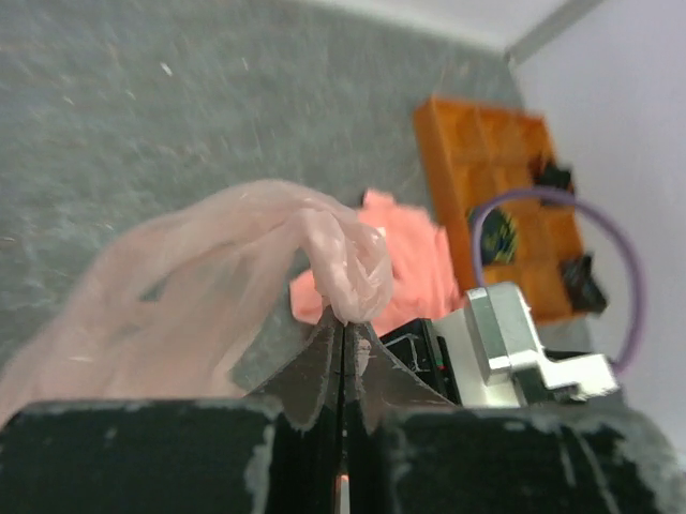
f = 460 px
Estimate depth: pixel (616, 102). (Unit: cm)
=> Around 75.3 cm.
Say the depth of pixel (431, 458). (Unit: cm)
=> Around 3.0 cm.
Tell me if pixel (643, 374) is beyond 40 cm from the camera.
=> Yes.
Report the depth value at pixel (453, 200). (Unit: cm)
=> Around 63.4 cm.
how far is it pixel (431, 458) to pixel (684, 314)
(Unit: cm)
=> Around 82.4 cm.
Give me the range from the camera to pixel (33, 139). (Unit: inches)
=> Around 17.2 in.
